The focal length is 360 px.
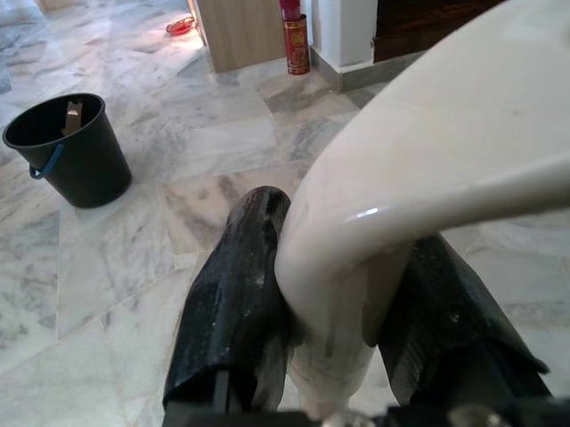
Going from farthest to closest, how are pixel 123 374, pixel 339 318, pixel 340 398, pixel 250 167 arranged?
pixel 250 167, pixel 123 374, pixel 340 398, pixel 339 318

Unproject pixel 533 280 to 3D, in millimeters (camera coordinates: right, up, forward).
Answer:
(571, -162, 842)

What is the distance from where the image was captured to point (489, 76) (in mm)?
63

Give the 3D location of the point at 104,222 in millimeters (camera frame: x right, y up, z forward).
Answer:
(-563, -35, 1093)

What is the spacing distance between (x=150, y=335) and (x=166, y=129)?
86.1 centimetres

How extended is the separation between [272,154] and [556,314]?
891mm

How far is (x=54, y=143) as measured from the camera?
3.016 ft

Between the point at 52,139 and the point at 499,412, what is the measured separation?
135.2 cm

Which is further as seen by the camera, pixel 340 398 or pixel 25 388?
pixel 25 388

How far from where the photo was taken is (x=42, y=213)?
1147mm

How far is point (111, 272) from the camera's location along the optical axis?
3.164 ft

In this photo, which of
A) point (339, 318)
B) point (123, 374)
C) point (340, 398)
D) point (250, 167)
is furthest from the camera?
point (250, 167)

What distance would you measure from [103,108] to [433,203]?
1.160 m

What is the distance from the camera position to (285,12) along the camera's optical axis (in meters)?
1.466

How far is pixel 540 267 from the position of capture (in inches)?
33.85

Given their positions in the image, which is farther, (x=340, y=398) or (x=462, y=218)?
(x=340, y=398)

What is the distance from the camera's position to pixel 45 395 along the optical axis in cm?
77.7

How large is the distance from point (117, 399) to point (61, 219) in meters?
0.634

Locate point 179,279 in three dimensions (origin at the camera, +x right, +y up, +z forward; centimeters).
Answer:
(-28.2, -17.7, 92.9)

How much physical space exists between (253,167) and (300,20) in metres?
0.709

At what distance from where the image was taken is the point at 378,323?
75 millimetres

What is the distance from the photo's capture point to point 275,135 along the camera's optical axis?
1.316 metres

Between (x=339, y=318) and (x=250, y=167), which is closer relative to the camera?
(x=339, y=318)
